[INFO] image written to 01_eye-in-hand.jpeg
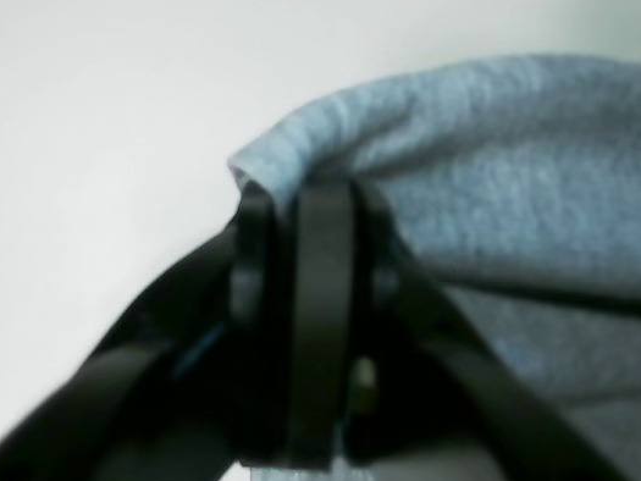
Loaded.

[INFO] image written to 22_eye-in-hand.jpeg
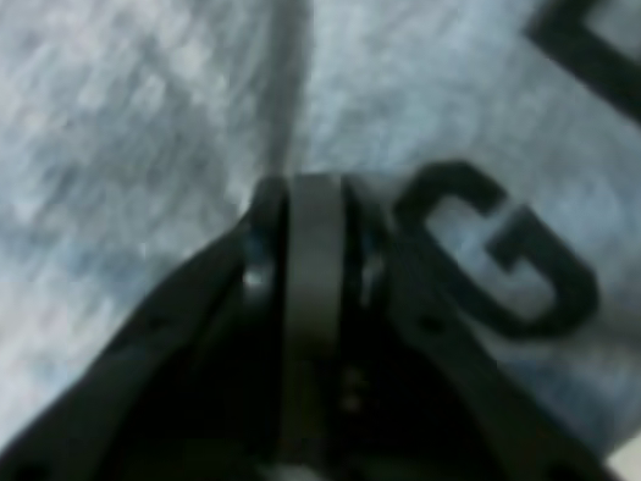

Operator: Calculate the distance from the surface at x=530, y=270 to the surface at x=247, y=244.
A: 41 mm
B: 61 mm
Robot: B: 61 mm
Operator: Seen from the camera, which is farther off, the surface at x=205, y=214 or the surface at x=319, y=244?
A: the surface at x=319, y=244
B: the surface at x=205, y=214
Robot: B: the surface at x=205, y=214
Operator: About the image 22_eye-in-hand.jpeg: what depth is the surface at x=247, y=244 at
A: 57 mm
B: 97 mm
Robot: B: 97 mm
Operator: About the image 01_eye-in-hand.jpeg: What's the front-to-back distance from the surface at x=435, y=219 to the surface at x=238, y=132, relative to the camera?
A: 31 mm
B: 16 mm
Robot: A: 31 mm
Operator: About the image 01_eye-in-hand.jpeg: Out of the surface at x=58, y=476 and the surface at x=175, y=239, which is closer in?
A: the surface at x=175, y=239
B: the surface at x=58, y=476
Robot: B: the surface at x=58, y=476
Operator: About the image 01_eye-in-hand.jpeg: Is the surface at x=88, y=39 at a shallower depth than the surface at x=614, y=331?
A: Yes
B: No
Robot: B: No
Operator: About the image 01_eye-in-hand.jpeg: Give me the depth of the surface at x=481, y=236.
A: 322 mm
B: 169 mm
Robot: B: 169 mm
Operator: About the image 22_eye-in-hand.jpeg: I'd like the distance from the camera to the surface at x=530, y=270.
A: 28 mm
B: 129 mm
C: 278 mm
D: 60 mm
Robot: B: 129 mm
